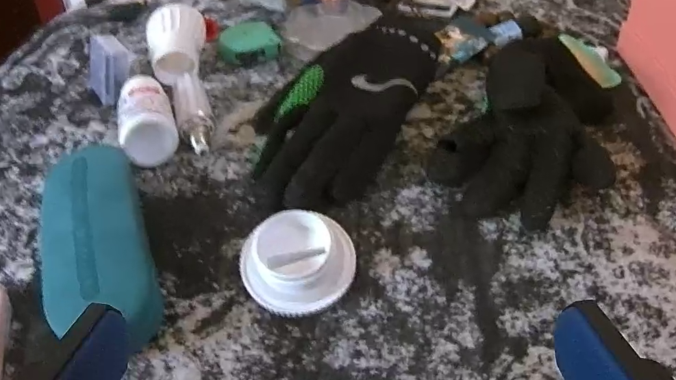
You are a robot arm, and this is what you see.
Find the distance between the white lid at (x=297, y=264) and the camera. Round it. Around 9 inches
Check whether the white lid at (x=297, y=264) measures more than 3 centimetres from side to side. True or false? True
